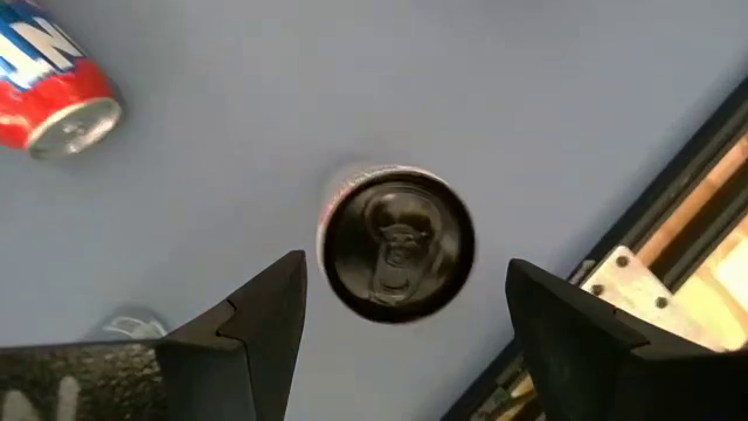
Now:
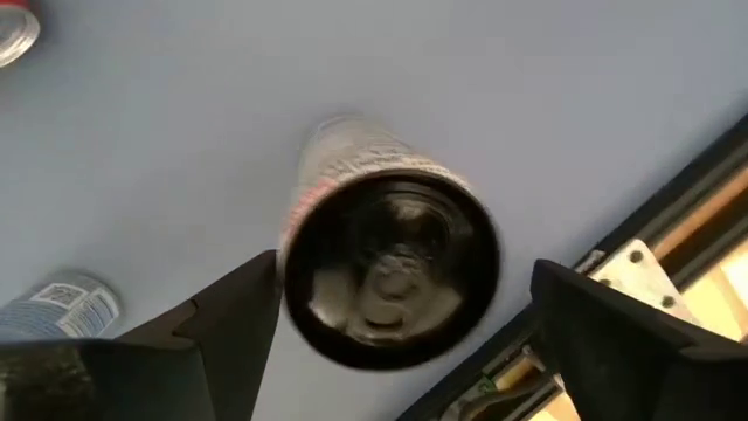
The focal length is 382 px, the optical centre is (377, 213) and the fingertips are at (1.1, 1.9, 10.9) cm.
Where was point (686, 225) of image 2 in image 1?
[665, 229]
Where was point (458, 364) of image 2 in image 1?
[475, 378]
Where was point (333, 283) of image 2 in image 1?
[354, 263]
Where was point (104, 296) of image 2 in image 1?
[157, 326]
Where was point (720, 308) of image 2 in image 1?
[715, 305]
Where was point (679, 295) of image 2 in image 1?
[671, 295]
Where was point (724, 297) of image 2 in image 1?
[719, 296]
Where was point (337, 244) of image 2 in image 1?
[357, 229]
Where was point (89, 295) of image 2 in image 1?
[145, 325]
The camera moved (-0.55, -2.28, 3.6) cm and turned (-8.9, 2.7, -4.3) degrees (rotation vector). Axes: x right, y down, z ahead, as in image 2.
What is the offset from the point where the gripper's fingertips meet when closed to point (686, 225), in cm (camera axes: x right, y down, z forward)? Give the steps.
Same point in image 1: (665, 229)
Lens distortion: small
Without the rotation = (665, 229) rotated by (8.9, -2.7, 4.3) degrees = (638, 190)
Shift in x = 638 − 686 = -48 px
Pixels from centre = 638 − 377 = 261 px
Depth = (focal length × move right − pixels from centre × move ahead) ÷ shift = (382 × (-0.55) − 261 × 3.6) ÷ (-48) = (-210.1 − 939.6) ÷ (-48) = -1149.7 ÷ (-48) = 24.0 cm
Right of the camera ≈ 19.7 cm
Down from the camera ≈ 0.8 cm
Offset = (right, down, depth) − fingertips = (19.7, 0.8, 24.0) − (1.1, 1.9, 10.9) = (18.6, -1.1, 13.1) cm
Would the fingertips close on that exact spot? no
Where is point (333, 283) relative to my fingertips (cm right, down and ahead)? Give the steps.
Same point in image 1: (354, 263)
Lens distortion: small
Without the rotation = (354, 263) rotated by (8.9, -2.7, 4.3) degrees = (335, 201)
Shift in y = 201 − 283 = -82 px
Pixels from centre = 201 − 213 = -12 px
Depth = (focal length × move down − pixels from centre × move ahead) ÷ shift = (382 × (-2.28) − (-12) × 3.6) ÷ (-82) = (-870.96 − (-43.2)) ÷ (-82) = -827.76 ÷ (-82) = 10.1 cm
Right of the camera = (x − centre x) × depth ÷ focal length = (333 − 377) × 10.1 ÷ 382 = -1.2 cm
Down from the camera = (y − centre y) × depth ÷ focal length = (283 − 213) × 10.1 ÷ 382 = 1.9 cm
Offset = (right, down, depth) − fingertips = (-1.2, 1.9, 10.1) − (1.1, 1.9, 10.9) = (-2.3, 0.0, -0.8) cm
Would the fingertips close on that exact spot? maybe
